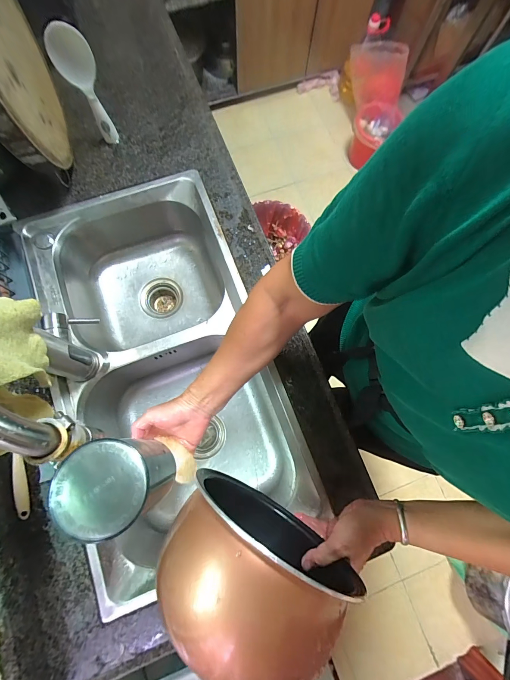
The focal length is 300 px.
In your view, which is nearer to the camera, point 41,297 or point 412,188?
point 412,188

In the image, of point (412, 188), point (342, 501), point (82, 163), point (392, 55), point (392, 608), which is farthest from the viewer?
point (392, 55)

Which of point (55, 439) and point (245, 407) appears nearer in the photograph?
point (55, 439)

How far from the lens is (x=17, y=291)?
57.0cm

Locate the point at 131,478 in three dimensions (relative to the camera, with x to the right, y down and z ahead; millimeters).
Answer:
(-79, 89, 194)

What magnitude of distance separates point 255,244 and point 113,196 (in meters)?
0.341

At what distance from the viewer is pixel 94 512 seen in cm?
18.6

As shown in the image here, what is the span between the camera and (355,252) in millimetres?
271

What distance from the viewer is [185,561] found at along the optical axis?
0.348 metres

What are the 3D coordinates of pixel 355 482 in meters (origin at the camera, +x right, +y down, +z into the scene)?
(0.173, 0.246, 0.523)

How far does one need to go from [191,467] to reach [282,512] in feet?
0.518

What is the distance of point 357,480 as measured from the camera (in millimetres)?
524

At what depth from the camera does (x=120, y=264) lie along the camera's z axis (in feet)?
2.639

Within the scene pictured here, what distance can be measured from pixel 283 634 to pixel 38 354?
35.1cm

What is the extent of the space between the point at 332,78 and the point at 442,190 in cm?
230.4

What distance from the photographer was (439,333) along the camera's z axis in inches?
9.56

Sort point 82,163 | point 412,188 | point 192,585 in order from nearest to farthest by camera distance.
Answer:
point 412,188, point 192,585, point 82,163

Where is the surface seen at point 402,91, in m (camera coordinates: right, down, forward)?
(0.823, -1.384, 1.692)

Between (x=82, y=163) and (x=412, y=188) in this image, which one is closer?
(x=412, y=188)

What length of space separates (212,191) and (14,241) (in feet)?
1.404

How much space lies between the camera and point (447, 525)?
372 millimetres

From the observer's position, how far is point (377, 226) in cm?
24.1

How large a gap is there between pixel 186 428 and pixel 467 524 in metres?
0.392
